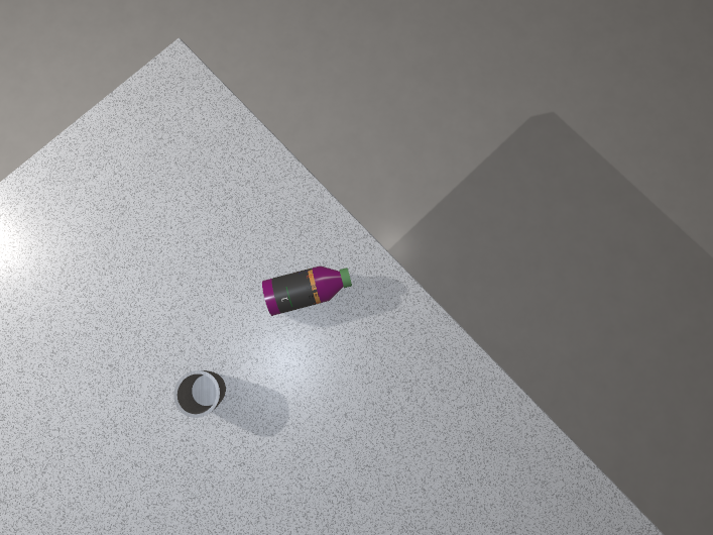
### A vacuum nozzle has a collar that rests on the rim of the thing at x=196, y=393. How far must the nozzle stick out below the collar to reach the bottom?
5cm.

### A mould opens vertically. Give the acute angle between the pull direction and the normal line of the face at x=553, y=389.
0 deg.

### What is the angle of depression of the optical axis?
81 deg.

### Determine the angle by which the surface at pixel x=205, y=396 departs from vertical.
90 deg.

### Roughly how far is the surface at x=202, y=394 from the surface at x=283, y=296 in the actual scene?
20cm.

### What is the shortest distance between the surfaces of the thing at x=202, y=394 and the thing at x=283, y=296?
12cm.

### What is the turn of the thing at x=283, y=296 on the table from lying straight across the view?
15 deg.

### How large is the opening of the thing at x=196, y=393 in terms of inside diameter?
6cm.

